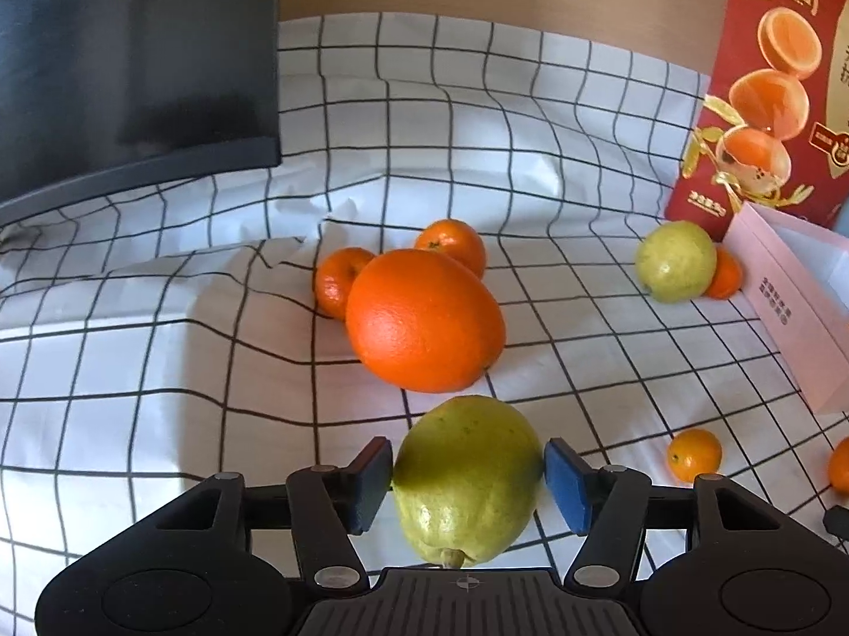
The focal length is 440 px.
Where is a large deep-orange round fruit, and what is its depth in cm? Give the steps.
Pixel: (423, 322)
Edge pixels: (366, 266), (478, 378)
Size in pixels = sqrt((478 - 366)^2 + (378 - 266)^2) = 158 px
True size ≈ 7.5 cm
Depth = focal length * true size / size in pixels = 440 * 7.5 / 158 = 20.9 cm
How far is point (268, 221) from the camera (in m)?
0.283
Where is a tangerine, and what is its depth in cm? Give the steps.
Pixel: (339, 269)
Edge pixels: (322, 311), (353, 247)
Size in pixels = sqrt((353 - 322)^2 + (311 - 247)^2) = 71 px
True size ≈ 4.2 cm
Depth = focal length * true size / size in pixels = 440 * 4.2 / 71 = 26.0 cm
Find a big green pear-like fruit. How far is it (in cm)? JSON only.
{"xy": [469, 465], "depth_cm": 12.0}
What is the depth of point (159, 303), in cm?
18.7
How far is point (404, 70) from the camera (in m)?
0.314
